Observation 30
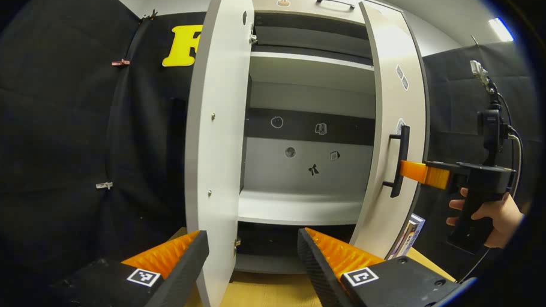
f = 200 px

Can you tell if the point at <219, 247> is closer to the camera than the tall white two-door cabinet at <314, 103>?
Yes.
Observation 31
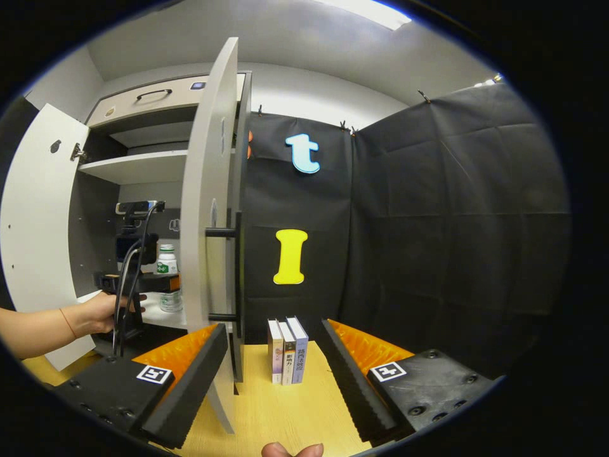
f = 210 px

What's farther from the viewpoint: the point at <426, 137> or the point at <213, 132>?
point at <426, 137>
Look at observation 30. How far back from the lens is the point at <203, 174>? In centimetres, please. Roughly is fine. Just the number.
19
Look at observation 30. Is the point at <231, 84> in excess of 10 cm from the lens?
Yes.
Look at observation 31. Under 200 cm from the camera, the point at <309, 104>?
Yes.
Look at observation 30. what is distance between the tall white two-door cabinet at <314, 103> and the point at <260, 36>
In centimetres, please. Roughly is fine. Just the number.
35
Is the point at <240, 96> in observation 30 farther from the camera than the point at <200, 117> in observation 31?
Yes.
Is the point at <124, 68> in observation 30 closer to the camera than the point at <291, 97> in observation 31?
Yes.
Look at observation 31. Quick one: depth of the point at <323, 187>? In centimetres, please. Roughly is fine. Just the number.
110
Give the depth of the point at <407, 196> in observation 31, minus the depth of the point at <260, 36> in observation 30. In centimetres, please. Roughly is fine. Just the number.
32
